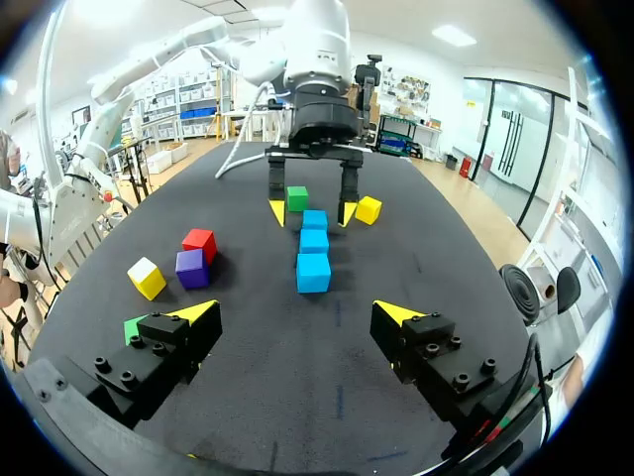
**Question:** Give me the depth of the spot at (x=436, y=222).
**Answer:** about 0.34 m

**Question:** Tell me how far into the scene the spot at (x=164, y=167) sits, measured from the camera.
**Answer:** about 2.48 m

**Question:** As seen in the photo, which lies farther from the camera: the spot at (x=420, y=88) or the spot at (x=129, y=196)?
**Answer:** the spot at (x=420, y=88)

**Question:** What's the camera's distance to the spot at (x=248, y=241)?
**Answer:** about 0.27 m

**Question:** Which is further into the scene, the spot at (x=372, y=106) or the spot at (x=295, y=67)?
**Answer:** the spot at (x=372, y=106)

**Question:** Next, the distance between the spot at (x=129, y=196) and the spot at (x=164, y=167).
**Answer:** about 0.80 m

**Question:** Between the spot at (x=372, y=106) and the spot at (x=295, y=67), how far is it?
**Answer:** about 3.81 m

